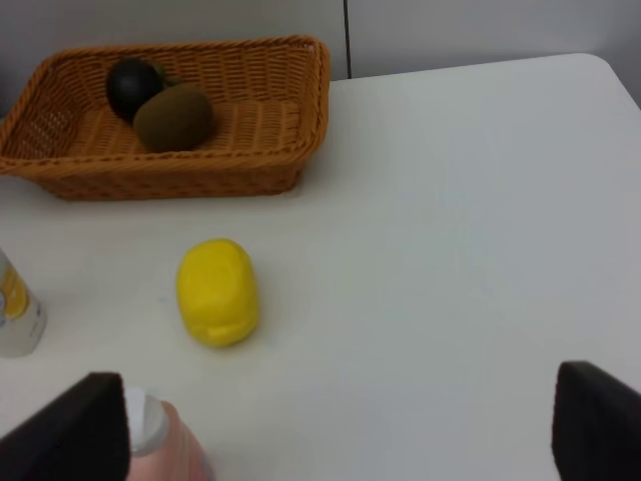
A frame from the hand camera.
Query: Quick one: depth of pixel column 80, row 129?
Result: Approx. 63.8cm.
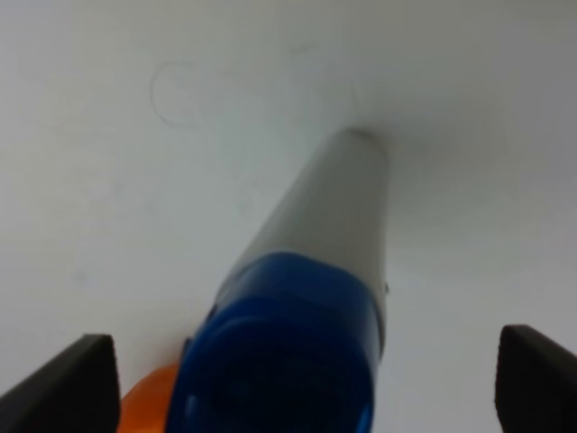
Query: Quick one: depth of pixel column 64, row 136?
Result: Approx. 25.1cm.
